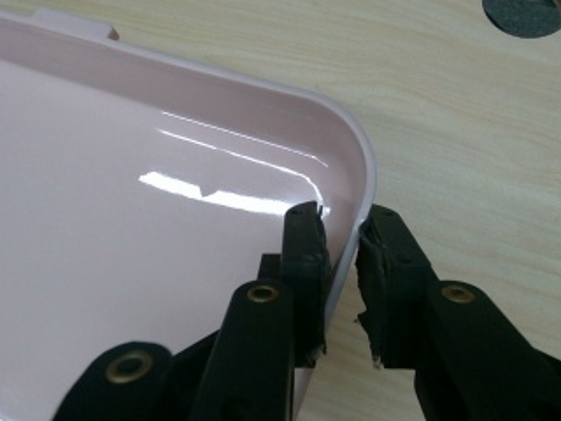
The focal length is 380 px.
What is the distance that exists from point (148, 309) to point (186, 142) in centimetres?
8.0

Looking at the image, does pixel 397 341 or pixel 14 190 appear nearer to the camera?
pixel 397 341

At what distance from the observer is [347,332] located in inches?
7.45

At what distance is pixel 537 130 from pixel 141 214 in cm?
20.5

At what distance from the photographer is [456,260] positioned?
0.607 feet

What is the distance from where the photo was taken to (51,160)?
0.20 meters

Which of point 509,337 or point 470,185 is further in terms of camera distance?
point 470,185

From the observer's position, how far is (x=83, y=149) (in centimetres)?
19.8

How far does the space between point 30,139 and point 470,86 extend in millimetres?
234

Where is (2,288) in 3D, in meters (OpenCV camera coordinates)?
(-0.139, 0.039, 0.199)

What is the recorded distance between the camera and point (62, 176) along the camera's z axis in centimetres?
19.9

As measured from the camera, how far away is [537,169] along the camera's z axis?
18.5 centimetres

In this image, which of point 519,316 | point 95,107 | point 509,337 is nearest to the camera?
point 509,337

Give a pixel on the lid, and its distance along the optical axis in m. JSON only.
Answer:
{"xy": [111, 218], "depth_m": 0.190}

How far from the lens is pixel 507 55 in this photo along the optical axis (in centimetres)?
20.0

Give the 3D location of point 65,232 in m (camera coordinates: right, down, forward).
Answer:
(-0.106, 0.011, 0.195)

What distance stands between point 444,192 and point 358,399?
11.2 centimetres

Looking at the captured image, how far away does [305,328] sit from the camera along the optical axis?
0.258ft
